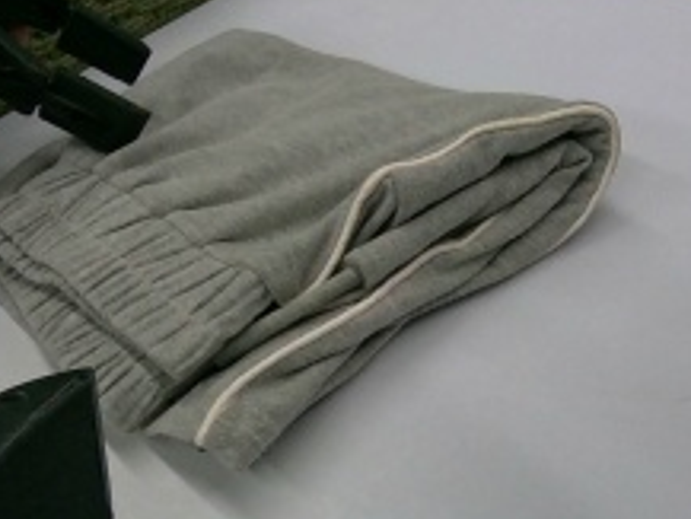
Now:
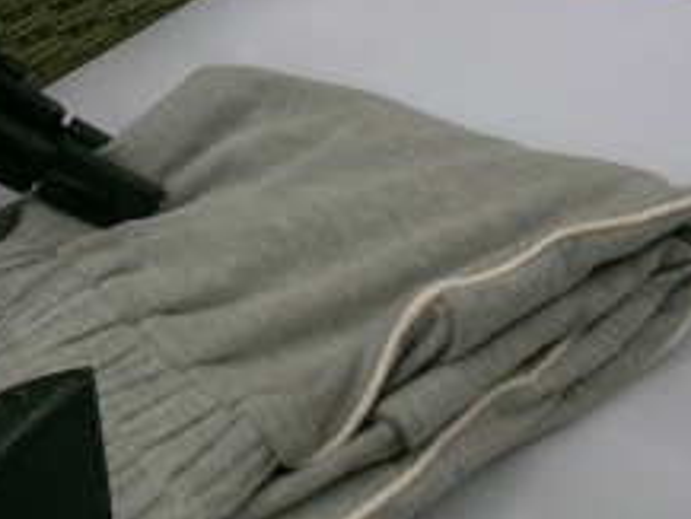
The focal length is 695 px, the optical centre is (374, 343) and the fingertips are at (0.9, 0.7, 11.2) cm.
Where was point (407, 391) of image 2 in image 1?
[367, 245]
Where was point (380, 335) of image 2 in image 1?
[346, 208]
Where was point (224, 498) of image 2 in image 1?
[233, 320]
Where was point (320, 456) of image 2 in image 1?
[303, 296]
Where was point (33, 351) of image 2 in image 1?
[86, 238]
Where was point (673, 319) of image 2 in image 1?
[576, 208]
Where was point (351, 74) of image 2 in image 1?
[344, 51]
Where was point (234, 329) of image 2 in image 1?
[238, 215]
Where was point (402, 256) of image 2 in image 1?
[367, 161]
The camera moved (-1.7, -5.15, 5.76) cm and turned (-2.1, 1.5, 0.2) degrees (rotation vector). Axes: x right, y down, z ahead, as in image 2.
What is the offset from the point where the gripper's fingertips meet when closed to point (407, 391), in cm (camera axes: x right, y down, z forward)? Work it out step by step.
Match in image 1: (367, 245)
Lens distortion: small
With the camera's turn undone = (367, 245) rotated by (2.1, -1.5, -0.2) degrees = (348, 219)
Shift in y = 219 - 391 = -172 px
Pixels from centre = 219 - 343 = -124 px
Depth = (focal length × move down - pixels from centre × move ahead) / shift = (695 × (-5.15) - (-124) × 5.76) / (-172) = (-3579.25 - (-714.24)) / (-172) = -2865.01 / (-172) = 16.7 cm
Right of the camera = (x - centre x) × depth / focal length = (407 - 374) × 16.7 / 695 = 0.8 cm
Down from the camera = (y - centre y) × depth / focal length = (391 - 343) × 16.7 / 695 = 1.2 cm
From the fingertips = (right, down, depth) - fingertips = (0.8, 1.2, 16.7) - (0.9, 0.7, 11.2) = (-0.1, 0.5, 5.5) cm
If I closed now, would that point be between the fingertips? no
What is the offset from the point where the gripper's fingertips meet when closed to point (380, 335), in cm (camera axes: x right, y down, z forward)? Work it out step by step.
Match in image 1: (346, 208)
Lens distortion: small
With the camera's turn undone = (346, 208) rotated by (2.1, -1.5, -0.2) degrees = (327, 181)
Shift in y = 181 - 335 = -154 px
Pixels from centre = 181 - 343 = -162 px
Depth = (focal length × move down - pixels from centre × move ahead) / shift = (695 × (-5.15) - (-162) × 5.76) / (-154) = (-3579.25 - (-933.12)) / (-154) = -2646.13 / (-154) = 17.2 cm
Right of the camera = (x - centre x) × depth / focal length = (380 - 374) × 17.2 / 695 = 0.1 cm
Down from the camera = (y - centre y) × depth / focal length = (335 - 343) × 17.2 / 695 = -0.2 cm
From the fingertips = (right, down, depth) - fingertips = (0.1, -0.2, 17.2) - (0.9, 0.7, 11.2) = (-0.8, -0.9, 6.0) cm
If I closed now, would that point be between the fingertips? no
